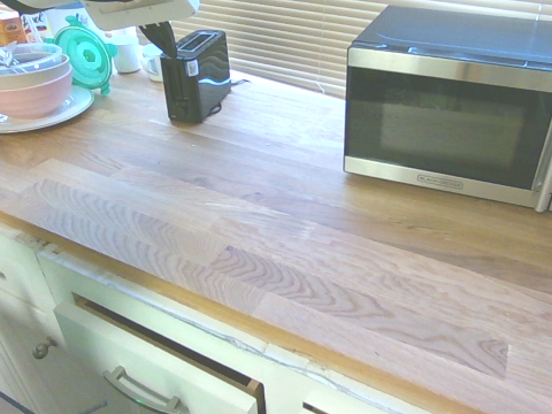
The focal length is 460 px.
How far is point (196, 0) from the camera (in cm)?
80.1
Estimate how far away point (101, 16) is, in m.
0.81
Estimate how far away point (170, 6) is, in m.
0.80
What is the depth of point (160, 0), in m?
0.79
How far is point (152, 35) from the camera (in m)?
0.86
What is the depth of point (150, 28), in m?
0.84
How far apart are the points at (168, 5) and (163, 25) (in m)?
0.06
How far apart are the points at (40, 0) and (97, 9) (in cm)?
16.2
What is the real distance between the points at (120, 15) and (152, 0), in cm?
7.3
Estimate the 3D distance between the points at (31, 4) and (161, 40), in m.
0.25
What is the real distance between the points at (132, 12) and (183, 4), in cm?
9.6
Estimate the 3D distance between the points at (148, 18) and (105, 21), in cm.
8.1
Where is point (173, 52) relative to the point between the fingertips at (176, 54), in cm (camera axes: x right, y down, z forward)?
0.0, 0.0, -2.1
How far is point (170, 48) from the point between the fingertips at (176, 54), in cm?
2.9
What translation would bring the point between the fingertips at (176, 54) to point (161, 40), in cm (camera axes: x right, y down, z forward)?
-1.4, -1.7, -4.6
